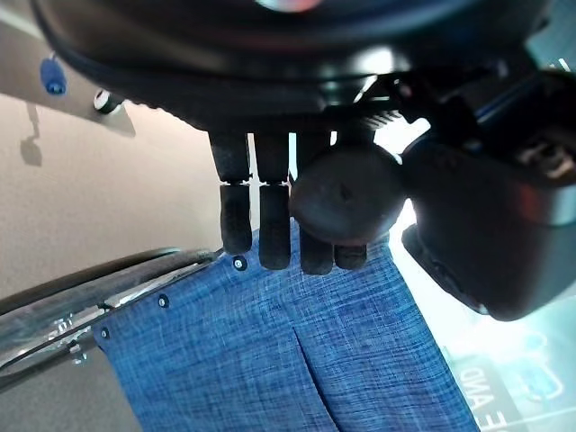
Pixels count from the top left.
From the camera's point of view, which is nearer: the point at <256, 369> or the point at <374, 299>? point at <374, 299>
For the point at <424, 111> and the point at <292, 346>, whose distance to the camera is larger? point at <292, 346>
Give me the depth of the point at <220, 146>. Measure in metres. Number only. 0.106
What is the distance between the point at <220, 146> and the point at <476, 250>, measured point to point? Measure in metres. Number only. 0.092
What's the camera depth reading for the point at <446, 157>? Measure in metres. Number only. 0.061
What distance is the point at <476, 250> from the camera at? Measure in metres. Number only. 0.064
